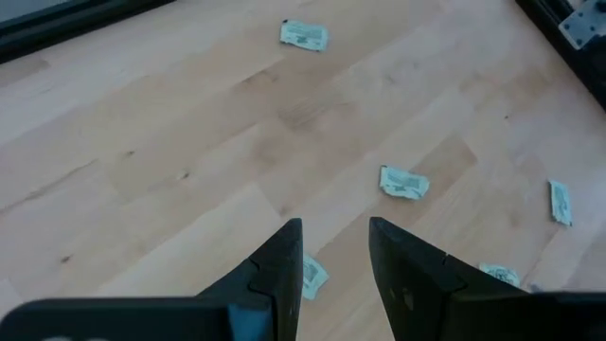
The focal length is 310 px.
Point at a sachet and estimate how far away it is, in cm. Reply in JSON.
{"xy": [311, 275], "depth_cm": 28.3}
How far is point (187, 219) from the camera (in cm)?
26.7
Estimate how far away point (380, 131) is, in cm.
35.3
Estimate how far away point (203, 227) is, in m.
0.269
